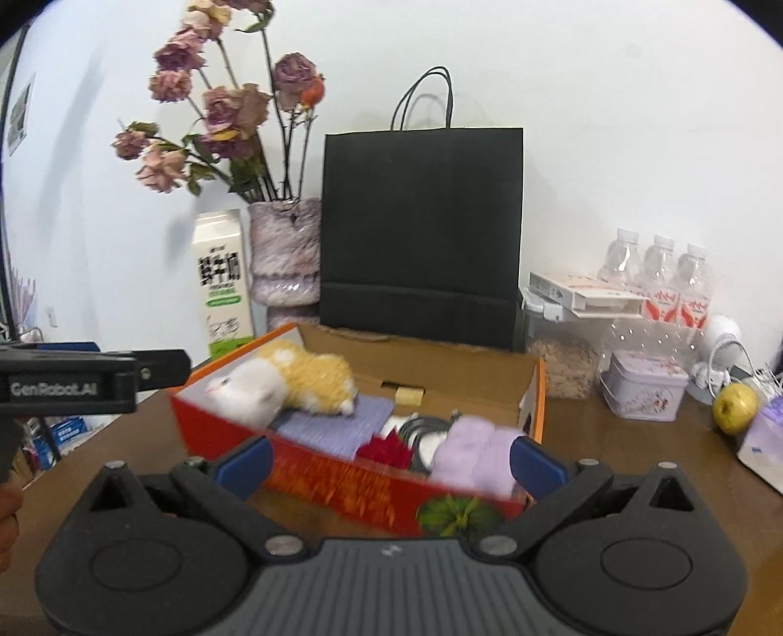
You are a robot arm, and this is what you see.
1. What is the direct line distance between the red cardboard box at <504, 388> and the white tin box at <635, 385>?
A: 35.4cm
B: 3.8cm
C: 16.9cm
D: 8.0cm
C
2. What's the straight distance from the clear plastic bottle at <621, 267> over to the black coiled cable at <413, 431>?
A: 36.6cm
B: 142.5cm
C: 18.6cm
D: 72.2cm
A
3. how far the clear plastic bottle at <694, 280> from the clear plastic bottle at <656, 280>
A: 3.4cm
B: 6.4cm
B
